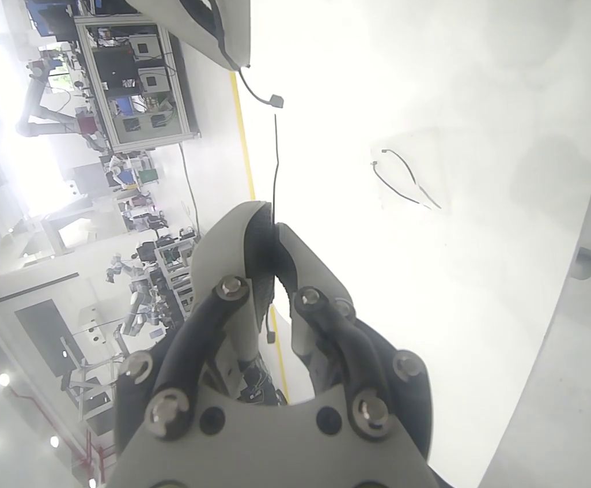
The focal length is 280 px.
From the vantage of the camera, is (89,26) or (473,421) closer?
(473,421)

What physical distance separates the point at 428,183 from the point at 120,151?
3236mm

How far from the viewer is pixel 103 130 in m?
2.61

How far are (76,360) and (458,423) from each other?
6.99m

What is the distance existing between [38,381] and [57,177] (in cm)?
427.3

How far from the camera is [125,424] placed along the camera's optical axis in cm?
6.3

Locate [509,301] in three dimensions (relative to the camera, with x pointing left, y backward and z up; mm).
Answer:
(-208, -275, -56)

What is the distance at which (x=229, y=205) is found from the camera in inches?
118.21

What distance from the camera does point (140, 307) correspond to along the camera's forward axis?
3.85m

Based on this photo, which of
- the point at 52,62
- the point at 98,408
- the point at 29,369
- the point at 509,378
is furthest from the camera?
the point at 29,369

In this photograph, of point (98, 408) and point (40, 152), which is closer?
point (98, 408)

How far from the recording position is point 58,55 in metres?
2.53

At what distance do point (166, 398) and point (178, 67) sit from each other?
365.6cm

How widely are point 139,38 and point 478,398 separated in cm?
354.7

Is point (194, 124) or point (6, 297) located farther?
point (6, 297)

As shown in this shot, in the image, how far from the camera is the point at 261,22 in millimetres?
444

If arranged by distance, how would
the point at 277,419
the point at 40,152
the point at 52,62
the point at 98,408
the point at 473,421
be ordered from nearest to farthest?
1. the point at 277,419
2. the point at 473,421
3. the point at 52,62
4. the point at 98,408
5. the point at 40,152

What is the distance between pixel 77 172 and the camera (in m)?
5.26

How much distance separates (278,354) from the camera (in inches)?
130.82

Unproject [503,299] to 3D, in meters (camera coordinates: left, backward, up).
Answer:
(-0.205, -0.279, -0.054)

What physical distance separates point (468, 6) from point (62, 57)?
13.064ft

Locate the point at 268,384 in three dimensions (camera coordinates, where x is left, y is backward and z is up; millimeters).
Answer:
(372, -3863, -1944)

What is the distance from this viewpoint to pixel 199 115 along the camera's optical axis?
289.1 centimetres
